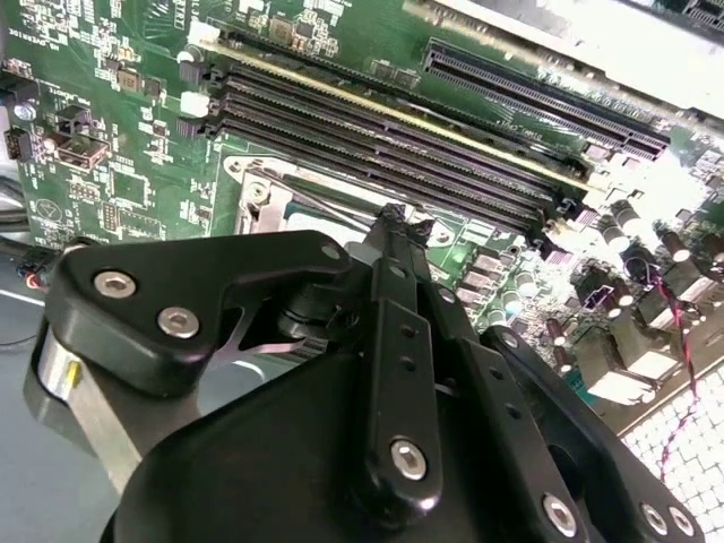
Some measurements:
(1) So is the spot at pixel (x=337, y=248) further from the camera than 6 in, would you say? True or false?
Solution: False
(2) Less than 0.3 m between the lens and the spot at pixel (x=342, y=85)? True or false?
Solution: True
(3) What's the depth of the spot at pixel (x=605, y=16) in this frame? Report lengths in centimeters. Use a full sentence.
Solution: The spot at pixel (x=605, y=16) sits 8.2 cm from the camera.
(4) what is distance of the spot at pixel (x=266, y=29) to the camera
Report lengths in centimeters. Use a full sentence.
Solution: The spot at pixel (x=266, y=29) is at a depth of 15.3 cm.
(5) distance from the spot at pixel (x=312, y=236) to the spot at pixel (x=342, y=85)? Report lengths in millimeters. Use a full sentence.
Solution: The straight-line distance between the spot at pixel (x=312, y=236) and the spot at pixel (x=342, y=85) is 58 mm.
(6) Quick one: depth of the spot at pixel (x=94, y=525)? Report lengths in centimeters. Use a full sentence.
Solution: The z-distance from the camera to the spot at pixel (x=94, y=525) is 18.3 cm.
